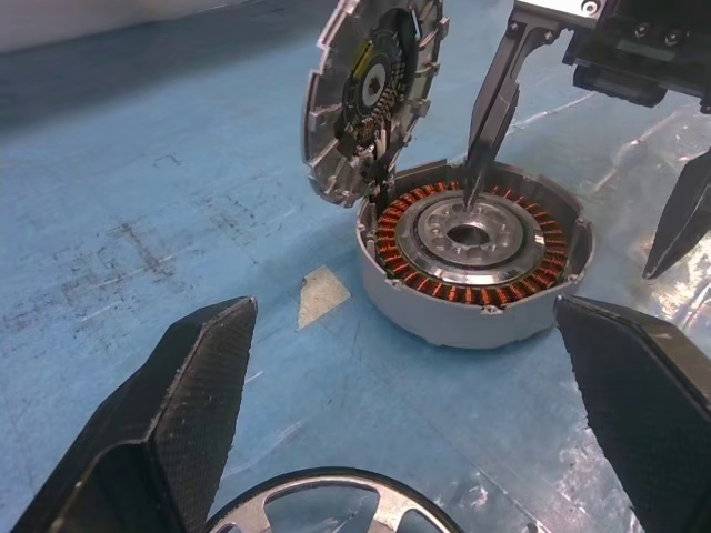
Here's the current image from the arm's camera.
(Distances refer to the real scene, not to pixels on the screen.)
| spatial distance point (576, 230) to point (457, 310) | 2.7 in |
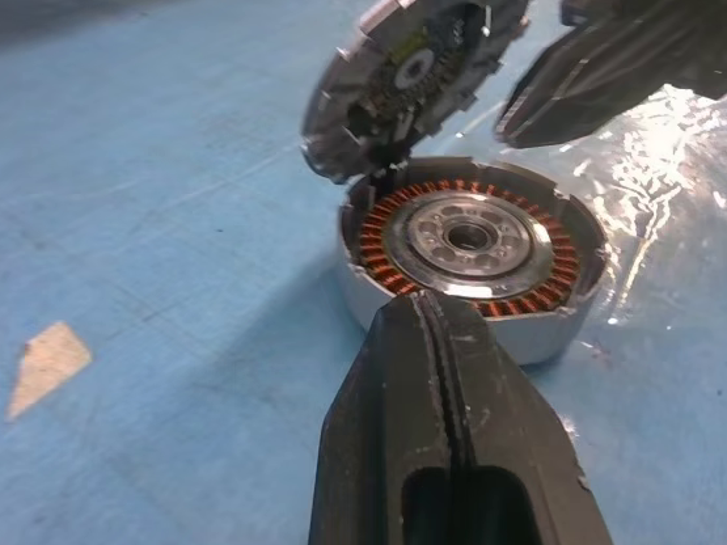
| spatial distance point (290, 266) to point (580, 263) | 4.3 in |
